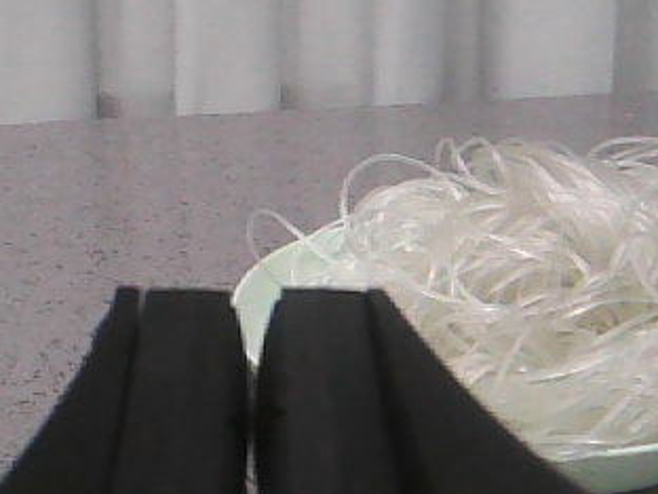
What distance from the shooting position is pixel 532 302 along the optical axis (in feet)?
1.066

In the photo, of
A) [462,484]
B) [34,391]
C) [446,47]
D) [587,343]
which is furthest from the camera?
[446,47]

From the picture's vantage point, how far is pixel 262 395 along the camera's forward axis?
0.104 metres

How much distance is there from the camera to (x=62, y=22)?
68.2cm

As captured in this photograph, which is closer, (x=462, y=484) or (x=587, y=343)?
(x=462, y=484)

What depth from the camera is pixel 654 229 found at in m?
0.324

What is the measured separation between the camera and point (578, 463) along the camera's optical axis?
0.288 m

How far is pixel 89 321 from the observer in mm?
404

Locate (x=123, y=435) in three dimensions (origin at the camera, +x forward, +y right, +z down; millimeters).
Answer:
(89, -17, 16)

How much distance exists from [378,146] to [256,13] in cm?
14.9

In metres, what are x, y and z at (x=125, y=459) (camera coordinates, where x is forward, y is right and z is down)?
(0.086, -0.017, 0.017)

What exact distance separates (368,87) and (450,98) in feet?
0.214

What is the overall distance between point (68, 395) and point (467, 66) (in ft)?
2.331

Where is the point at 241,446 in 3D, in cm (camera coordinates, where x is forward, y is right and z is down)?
(9.2, -0.8, 1.7)

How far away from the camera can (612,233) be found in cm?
32.4

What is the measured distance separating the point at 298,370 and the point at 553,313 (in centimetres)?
22.4

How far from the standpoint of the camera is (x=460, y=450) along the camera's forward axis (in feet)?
0.276

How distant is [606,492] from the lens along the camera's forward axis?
299mm

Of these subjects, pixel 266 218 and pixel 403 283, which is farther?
pixel 266 218

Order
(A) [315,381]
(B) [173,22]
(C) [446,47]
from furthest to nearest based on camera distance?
(C) [446,47]
(B) [173,22]
(A) [315,381]

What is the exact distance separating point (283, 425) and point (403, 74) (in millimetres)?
658

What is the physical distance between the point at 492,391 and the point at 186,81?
45.0cm

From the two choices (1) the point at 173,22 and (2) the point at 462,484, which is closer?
(2) the point at 462,484
